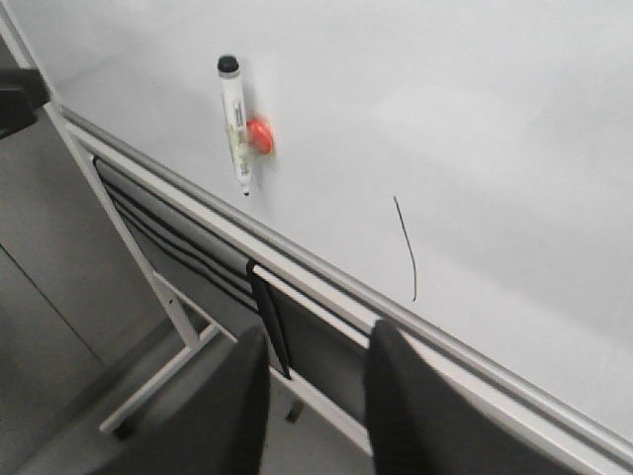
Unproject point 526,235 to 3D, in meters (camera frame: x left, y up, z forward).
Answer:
(-0.115, -0.004, 0.271)

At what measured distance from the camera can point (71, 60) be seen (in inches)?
22.92

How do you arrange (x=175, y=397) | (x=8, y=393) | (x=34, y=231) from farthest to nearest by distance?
1. (x=175, y=397)
2. (x=8, y=393)
3. (x=34, y=231)

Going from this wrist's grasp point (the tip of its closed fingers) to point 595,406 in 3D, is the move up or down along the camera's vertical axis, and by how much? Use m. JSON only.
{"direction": "down", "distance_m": 0.086}

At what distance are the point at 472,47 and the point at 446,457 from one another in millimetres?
208

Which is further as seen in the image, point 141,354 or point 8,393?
point 141,354

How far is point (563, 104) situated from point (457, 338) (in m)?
0.219

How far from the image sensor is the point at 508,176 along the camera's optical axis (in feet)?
0.839

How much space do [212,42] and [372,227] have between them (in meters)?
0.183

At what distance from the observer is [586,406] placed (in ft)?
1.073

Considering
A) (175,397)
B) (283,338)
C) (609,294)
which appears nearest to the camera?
(609,294)

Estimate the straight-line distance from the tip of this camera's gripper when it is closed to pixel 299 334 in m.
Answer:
0.574

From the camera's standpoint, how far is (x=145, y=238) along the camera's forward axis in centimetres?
87.9

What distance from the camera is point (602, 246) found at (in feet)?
0.802

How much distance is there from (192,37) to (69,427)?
1228 mm

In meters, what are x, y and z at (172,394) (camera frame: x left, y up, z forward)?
(0.398, -0.449, 1.311)

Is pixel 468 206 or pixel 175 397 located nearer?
pixel 468 206

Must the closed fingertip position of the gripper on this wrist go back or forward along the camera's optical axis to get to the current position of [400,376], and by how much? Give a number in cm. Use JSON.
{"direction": "back", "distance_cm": 3.2}

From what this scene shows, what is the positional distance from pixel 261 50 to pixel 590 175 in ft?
0.712

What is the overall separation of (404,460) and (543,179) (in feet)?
0.668

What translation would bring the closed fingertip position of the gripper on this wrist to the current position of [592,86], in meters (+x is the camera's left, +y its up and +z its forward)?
(-0.112, 0.090, 0.086)

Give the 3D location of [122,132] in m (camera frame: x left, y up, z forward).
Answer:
(0.250, 0.120, 0.615)

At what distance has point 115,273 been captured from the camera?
1129 millimetres

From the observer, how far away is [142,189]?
736 millimetres

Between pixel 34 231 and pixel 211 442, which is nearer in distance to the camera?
pixel 211 442

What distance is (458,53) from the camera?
0.768ft

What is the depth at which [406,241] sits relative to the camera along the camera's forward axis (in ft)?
1.141
